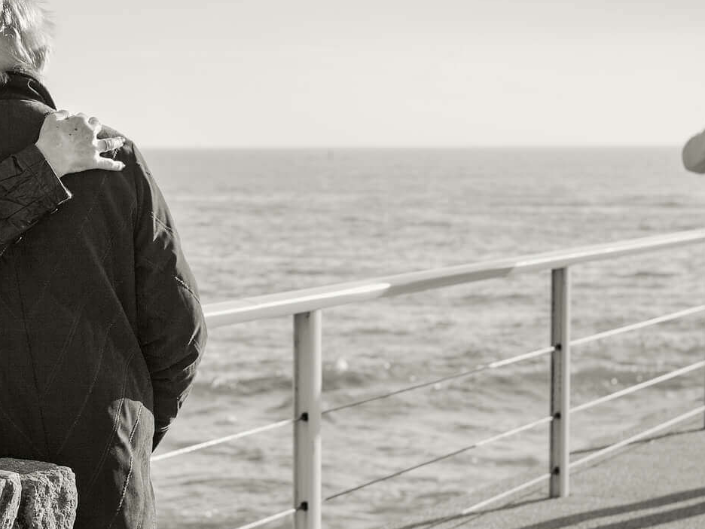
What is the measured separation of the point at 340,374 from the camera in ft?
69.3

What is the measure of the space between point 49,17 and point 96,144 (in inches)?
13.2

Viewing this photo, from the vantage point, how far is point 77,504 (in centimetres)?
227

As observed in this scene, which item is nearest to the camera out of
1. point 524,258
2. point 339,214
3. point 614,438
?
point 524,258

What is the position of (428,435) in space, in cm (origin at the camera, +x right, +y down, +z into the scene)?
(81, 183, 1520)

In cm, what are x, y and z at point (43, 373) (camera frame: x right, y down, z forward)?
(-52, 18, 234)

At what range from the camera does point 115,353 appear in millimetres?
2388

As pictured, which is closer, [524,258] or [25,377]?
[25,377]

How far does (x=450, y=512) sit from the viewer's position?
557 cm

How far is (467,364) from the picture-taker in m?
22.1

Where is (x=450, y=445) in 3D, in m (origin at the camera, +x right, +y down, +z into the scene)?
(0.99, 1.85, 14.55)

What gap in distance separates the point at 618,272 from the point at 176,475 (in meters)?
24.1

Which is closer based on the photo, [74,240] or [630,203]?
[74,240]

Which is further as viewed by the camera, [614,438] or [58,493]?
[614,438]

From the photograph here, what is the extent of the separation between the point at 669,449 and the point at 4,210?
4.96 m

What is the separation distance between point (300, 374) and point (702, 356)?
1856 cm

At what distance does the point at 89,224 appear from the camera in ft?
7.74

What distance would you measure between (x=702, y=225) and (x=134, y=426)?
192 feet

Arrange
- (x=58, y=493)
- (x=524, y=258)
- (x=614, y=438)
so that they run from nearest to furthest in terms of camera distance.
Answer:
(x=58, y=493), (x=524, y=258), (x=614, y=438)

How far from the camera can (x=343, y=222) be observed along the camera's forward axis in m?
59.6

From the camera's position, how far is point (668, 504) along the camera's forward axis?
5.61 meters

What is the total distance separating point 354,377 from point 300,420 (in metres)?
16.8

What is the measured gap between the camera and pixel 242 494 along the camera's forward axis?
12.5 meters
